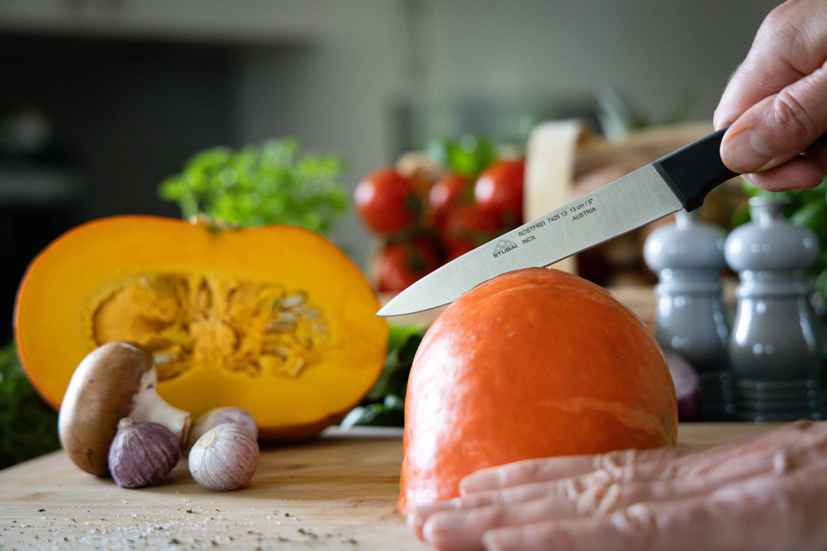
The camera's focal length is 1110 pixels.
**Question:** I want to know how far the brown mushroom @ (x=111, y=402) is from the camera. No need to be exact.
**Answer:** 45 centimeters

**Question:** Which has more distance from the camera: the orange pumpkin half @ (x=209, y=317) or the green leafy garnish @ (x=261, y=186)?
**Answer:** the green leafy garnish

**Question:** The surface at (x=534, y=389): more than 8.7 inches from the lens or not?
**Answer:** yes

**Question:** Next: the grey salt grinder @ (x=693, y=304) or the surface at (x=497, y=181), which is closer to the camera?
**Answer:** the grey salt grinder @ (x=693, y=304)

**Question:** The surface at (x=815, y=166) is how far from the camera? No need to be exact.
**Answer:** 47 centimeters

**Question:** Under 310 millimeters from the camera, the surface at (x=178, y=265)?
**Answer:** no

